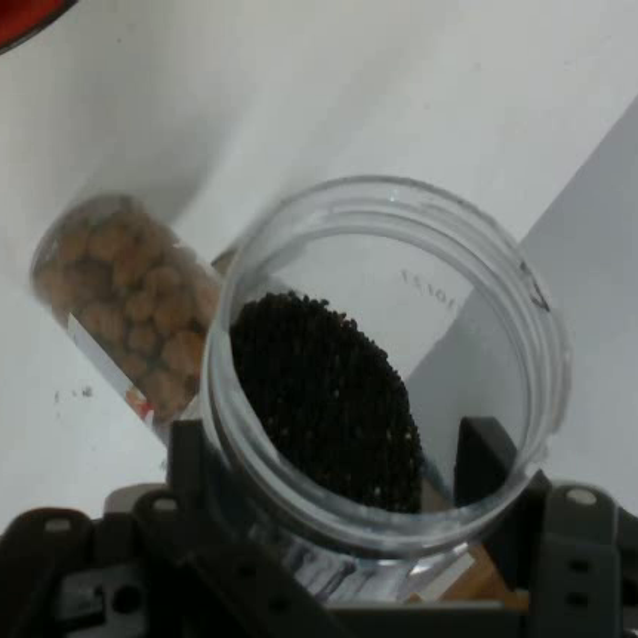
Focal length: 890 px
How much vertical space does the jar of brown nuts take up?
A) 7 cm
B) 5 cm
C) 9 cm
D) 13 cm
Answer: C) 9 cm
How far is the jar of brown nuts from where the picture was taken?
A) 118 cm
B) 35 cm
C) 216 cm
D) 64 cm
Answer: B) 35 cm
